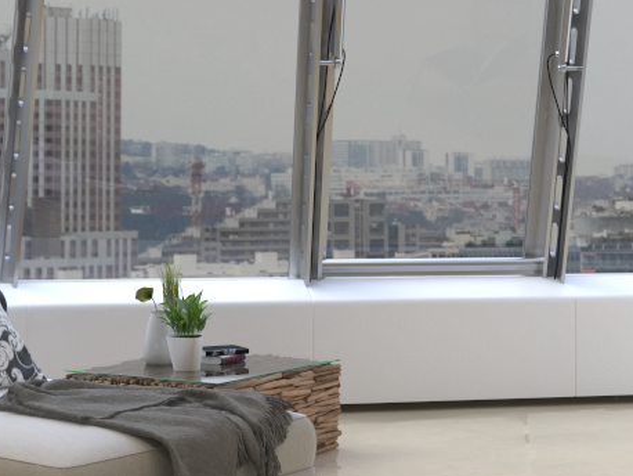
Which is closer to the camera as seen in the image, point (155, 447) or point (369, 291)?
point (155, 447)

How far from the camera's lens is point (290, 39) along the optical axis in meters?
6.93

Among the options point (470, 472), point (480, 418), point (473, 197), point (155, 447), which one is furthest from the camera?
point (473, 197)

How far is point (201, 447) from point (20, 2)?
11.7 ft

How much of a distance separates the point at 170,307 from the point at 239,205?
5.68 ft

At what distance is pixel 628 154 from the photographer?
746 cm

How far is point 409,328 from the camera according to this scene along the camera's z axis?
6.95 meters

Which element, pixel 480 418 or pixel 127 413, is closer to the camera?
pixel 127 413

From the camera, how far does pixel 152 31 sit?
680cm

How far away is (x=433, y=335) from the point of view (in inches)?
275

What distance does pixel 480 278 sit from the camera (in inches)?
288

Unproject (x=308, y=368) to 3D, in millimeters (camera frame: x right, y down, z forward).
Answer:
(-34, 605, 5738)

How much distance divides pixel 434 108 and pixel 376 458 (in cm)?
237

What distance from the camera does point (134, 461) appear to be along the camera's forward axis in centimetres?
373

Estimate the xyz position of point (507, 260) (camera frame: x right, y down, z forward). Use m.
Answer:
(1.16, 0.14, 7.38)

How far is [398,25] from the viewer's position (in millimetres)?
6999

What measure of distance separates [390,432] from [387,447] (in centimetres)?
40

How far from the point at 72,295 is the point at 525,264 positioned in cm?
268

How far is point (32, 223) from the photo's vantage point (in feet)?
23.1

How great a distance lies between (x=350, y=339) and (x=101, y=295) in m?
1.40

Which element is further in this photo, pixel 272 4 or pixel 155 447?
pixel 272 4

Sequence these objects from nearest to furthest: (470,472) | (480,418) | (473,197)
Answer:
(470,472)
(480,418)
(473,197)

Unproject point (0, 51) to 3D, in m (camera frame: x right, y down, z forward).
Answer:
(-1.71, -1.01, 6.65)
